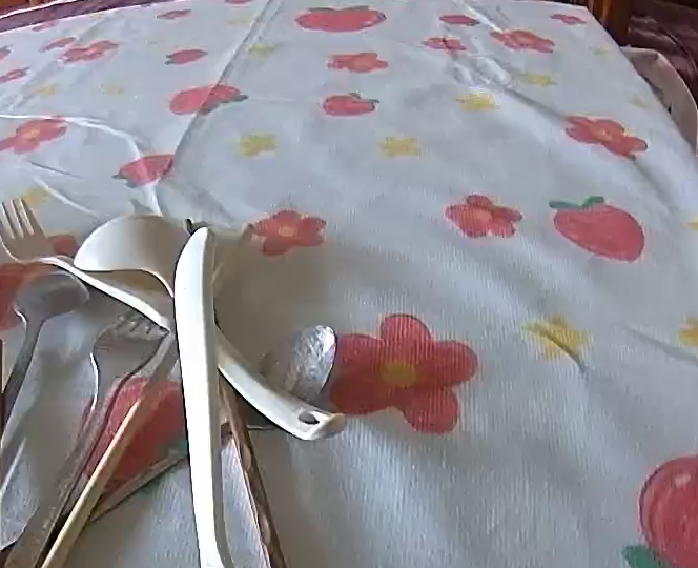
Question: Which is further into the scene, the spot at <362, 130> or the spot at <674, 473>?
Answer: It would be the spot at <362, 130>.

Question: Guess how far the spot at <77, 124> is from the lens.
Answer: That's 0.419 m.

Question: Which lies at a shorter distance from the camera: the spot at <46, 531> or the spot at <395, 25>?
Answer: The spot at <46, 531> sits closer.

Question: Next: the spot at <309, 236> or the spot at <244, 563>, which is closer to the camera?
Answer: The spot at <244, 563>, I think.

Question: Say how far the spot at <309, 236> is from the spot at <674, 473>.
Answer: About 0.187 m apart.

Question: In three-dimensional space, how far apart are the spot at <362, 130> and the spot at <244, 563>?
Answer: Close to 0.270 m.

